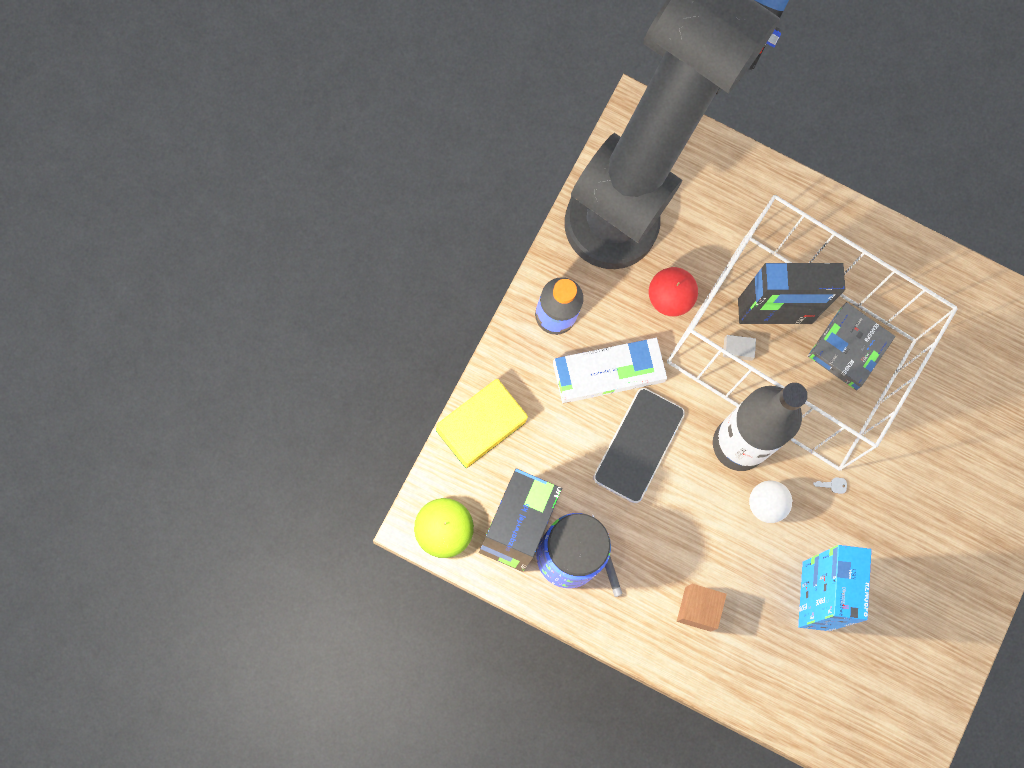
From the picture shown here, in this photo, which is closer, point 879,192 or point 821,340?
point 821,340

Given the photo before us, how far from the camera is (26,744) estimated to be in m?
2.688

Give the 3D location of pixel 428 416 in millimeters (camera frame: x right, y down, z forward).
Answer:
(-149, 58, 2869)

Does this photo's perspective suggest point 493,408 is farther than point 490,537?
Yes

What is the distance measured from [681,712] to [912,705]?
27.92 inches

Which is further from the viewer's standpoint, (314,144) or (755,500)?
(314,144)

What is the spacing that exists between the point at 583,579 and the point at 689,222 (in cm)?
55.2

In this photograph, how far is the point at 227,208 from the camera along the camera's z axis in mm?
2928

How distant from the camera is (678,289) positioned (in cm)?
217.3

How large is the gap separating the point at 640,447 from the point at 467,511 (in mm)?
258

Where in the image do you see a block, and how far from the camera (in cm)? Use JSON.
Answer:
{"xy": [701, 607], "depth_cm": 209.2}

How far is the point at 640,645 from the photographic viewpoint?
212.2 centimetres

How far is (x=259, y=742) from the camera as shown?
2.718 metres

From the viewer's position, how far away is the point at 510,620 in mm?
2798

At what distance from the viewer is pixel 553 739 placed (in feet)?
9.047

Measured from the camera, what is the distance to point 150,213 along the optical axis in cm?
291.4

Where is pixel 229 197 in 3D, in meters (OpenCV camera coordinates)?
(-0.514, -0.340, 2.933)

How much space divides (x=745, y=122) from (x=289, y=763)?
1.437 metres
